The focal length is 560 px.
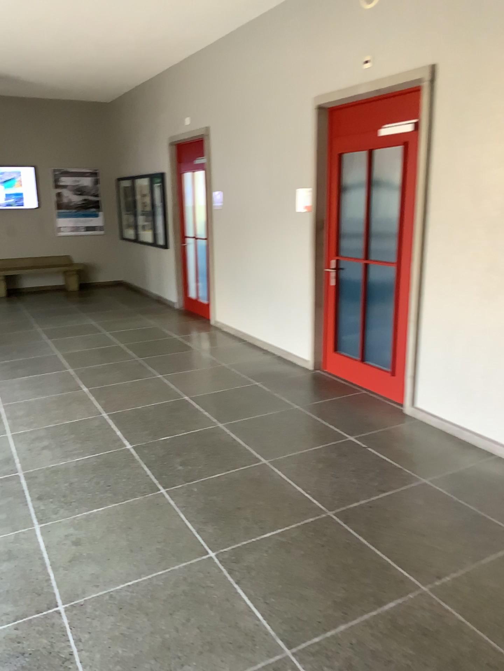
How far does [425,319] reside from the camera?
4.02 meters

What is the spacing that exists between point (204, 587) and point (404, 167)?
316cm

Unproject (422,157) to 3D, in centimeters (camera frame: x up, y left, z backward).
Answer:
(118, -118, -383)

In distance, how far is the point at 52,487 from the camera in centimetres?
323

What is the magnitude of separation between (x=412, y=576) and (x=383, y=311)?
8.23 feet

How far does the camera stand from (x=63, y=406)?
14.8ft

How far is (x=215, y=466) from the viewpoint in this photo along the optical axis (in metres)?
3.46

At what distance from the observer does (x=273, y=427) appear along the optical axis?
13.3 ft

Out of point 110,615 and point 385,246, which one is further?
point 385,246

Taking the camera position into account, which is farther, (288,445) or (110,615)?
(288,445)

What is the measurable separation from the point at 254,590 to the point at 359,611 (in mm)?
443

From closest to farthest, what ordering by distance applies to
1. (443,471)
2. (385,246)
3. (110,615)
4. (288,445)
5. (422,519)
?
(110,615)
(422,519)
(443,471)
(288,445)
(385,246)

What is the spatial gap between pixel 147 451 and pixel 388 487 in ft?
5.13

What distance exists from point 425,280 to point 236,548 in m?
2.33

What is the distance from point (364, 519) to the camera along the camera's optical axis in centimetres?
287

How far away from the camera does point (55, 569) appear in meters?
2.53

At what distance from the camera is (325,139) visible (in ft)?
15.4

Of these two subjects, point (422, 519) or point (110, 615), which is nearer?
point (110, 615)

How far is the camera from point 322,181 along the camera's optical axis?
4.77m

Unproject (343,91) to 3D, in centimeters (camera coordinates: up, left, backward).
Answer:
(187, -74, -440)

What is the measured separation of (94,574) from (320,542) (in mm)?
1056

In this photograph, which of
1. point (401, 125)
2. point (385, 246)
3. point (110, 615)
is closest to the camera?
point (110, 615)

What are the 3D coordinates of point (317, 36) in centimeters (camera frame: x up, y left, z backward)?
(240, -55, -458)
